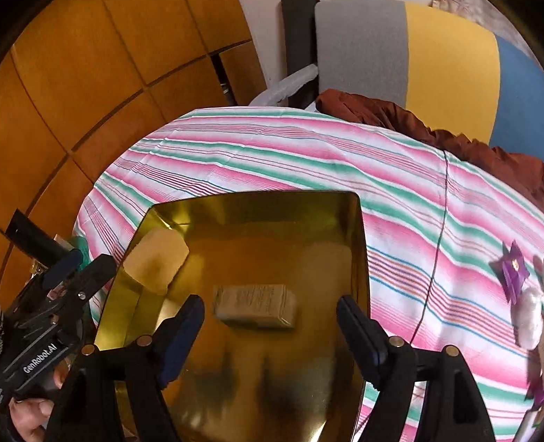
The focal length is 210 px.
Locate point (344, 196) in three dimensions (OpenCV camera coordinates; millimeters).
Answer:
(72, -25, 203)

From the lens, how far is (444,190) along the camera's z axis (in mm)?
229

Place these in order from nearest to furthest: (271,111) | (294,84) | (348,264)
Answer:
(348,264) < (271,111) < (294,84)

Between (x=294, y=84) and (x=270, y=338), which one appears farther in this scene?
(x=294, y=84)

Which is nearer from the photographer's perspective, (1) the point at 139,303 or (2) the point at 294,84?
(1) the point at 139,303

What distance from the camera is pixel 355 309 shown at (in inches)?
3.69

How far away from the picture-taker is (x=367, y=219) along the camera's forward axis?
0.755ft

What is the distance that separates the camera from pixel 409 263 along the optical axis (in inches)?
7.26

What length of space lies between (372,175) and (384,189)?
0.030 meters

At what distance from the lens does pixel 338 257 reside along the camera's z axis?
0.706 ft

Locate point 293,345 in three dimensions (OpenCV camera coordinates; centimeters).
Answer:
(2.0, 11.3, 17.2)

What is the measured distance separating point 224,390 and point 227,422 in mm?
36

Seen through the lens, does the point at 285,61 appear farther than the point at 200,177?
Yes

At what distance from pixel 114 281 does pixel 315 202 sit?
0.843 ft

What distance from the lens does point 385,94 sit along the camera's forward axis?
0.641m

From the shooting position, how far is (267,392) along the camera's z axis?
148mm

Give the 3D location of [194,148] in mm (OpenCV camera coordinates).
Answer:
(-174, -169, 450)

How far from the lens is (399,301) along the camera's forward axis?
167 millimetres

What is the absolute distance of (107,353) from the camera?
2.27 inches

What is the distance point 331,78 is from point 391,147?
0.647 meters

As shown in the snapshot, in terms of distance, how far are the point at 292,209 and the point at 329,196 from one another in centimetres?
4.7

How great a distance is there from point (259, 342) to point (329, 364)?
69mm

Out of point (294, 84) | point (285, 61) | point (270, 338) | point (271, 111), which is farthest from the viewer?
point (285, 61)
